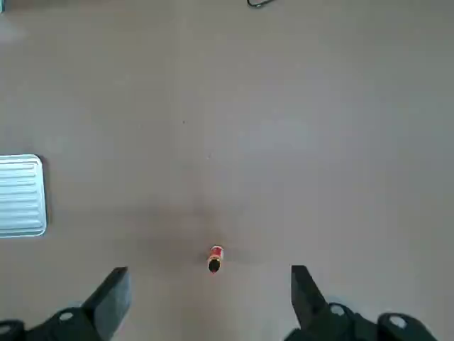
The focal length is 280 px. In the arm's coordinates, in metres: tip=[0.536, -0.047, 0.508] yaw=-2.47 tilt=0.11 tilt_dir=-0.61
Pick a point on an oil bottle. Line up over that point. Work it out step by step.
Oil bottle: at (215, 258)
Where the gripper would land: (232, 191)
Gap right in the image ≈ -0.036 m
Gap up in the image ≈ -0.135 m
Image right, in the arm's axes = (cos(yaw), sin(yaw)) = (cos(-2.47), sin(-2.47)) = (-0.783, -0.622)
Image up, in the arm's axes = (-sin(yaw), cos(yaw)) = (0.622, -0.783)
Move = gap right × image right + gap up × image up = -0.036 × (-0.783, -0.622) + (-0.135) × (0.622, -0.783) = (-0.056, 0.128) m
Goal = tip + move = (0.536, -0.047) + (-0.056, 0.128) = (0.480, 0.081) m
Distance to move = √((-0.056)² + 0.128²) = 0.140 m
Lined up already (within 0.02 m)? 0.140 ≥ 0.02, so no
